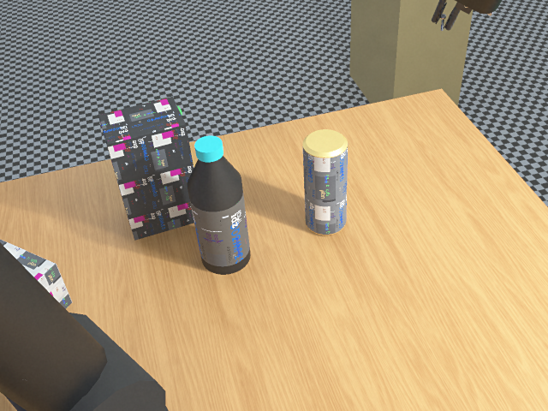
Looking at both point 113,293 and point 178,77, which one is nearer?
point 113,293

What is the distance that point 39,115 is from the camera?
2440 mm

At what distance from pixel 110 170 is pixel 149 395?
494 millimetres

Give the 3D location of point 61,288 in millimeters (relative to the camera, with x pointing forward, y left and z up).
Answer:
(756, 246, -96)

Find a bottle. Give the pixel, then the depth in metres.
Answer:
(218, 209), 0.728 metres

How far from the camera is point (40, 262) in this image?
29.04 inches

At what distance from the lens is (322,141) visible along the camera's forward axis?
0.77 meters

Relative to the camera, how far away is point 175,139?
777mm

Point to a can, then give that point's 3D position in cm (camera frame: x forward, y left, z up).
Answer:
(325, 181), at (77.4, -6.1, 2.9)

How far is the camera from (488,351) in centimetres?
69.8

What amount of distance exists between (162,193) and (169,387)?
0.25 m

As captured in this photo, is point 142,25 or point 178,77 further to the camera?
point 142,25

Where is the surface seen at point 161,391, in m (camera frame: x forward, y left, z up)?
(0.549, 0.094, -0.156)

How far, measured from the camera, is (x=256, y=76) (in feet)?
8.37

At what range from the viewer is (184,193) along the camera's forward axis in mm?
832

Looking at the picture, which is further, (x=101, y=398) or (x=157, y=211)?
(x=157, y=211)

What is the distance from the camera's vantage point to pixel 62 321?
468 mm

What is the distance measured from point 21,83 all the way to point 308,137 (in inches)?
85.06

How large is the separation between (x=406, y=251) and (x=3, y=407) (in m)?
0.49
